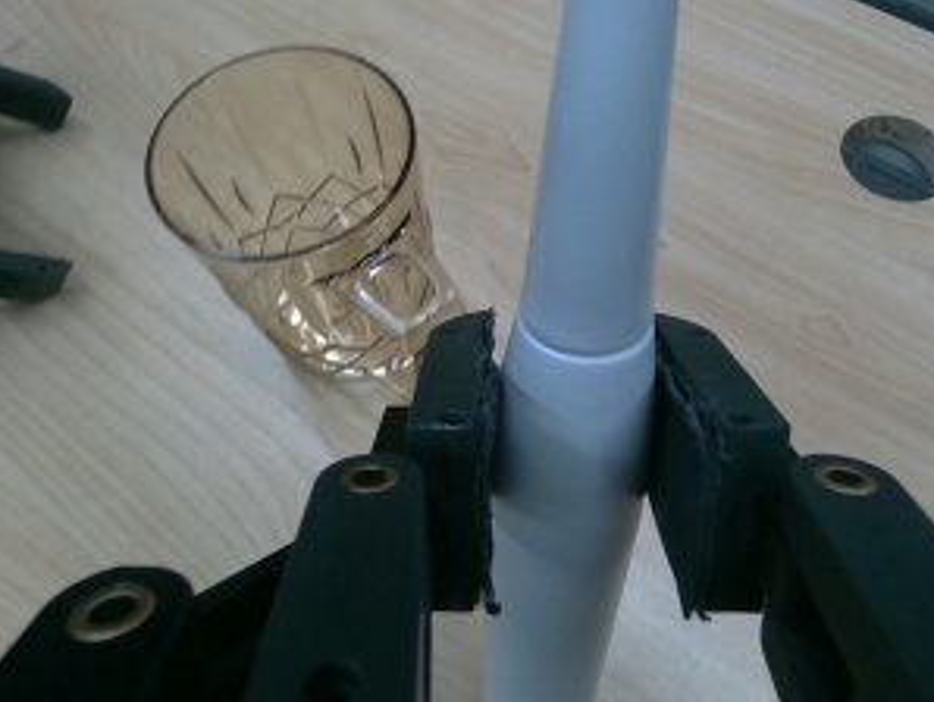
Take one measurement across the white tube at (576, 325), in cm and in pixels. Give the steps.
Physical span: about 1.7 cm
Opposite edges: (515, 321), (652, 330)
Span in the image = sqrt((652 - 515)^2 + (330 - 321)^2) = 137 px
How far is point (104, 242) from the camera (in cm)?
29.8
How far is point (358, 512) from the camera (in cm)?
6.5
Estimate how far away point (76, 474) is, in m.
0.255
